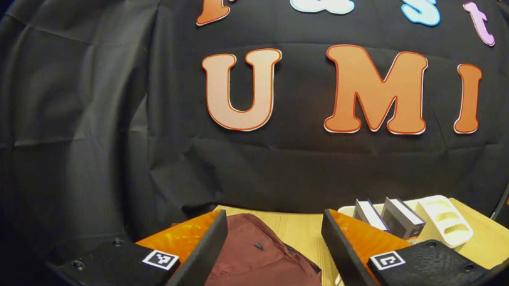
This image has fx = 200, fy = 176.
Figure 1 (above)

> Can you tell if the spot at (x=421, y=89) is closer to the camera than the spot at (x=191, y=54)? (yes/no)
Yes.
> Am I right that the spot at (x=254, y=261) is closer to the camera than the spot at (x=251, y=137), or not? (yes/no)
Yes.
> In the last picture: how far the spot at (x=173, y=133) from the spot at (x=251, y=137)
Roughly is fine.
0.33 meters.
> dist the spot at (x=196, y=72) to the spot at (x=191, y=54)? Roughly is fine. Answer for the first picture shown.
0.11 meters.
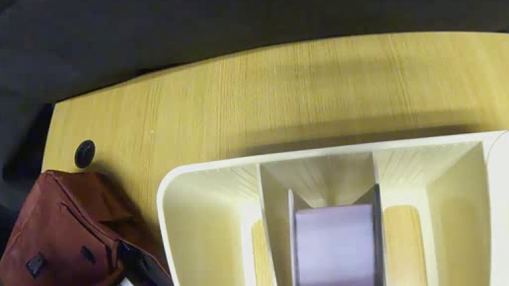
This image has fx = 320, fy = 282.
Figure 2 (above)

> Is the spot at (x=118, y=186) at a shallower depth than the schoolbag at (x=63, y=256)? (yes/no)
No.
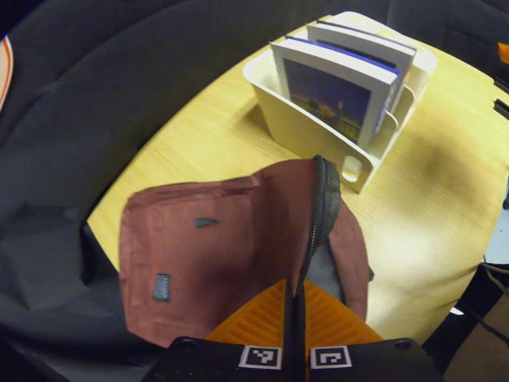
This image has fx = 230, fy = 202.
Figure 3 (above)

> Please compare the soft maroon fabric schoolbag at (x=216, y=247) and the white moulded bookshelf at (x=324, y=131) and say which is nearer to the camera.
The white moulded bookshelf.
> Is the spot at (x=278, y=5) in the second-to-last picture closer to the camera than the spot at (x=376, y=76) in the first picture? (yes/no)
Yes.
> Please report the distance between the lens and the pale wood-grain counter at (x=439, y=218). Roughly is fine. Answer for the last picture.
0.32 meters.
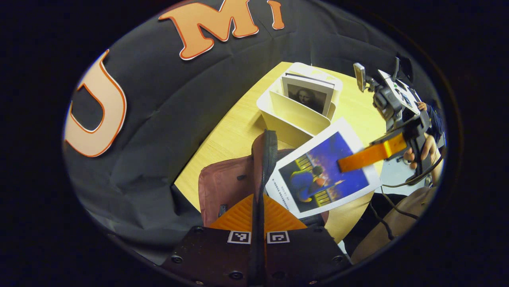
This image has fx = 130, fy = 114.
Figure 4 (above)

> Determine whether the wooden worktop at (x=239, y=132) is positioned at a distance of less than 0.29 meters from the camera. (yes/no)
No.
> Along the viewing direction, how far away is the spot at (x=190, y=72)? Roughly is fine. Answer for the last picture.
0.31 meters.
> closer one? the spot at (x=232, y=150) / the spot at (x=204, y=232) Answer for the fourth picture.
The spot at (x=204, y=232).
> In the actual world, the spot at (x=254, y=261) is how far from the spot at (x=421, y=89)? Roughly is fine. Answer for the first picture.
0.78 meters.
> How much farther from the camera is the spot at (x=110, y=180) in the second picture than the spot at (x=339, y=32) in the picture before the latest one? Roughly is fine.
0.26 meters.
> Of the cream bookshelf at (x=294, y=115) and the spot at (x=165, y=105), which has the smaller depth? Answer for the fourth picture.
The spot at (x=165, y=105).
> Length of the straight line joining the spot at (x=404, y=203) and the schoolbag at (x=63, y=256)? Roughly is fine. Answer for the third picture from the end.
0.46 meters.
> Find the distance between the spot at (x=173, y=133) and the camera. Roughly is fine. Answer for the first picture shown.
0.78 meters.
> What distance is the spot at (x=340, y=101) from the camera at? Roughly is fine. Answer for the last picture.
0.52 meters.
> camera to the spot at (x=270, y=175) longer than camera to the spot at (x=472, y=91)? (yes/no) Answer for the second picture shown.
No.
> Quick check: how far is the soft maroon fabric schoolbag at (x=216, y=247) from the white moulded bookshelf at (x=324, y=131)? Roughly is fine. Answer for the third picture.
0.27 meters.
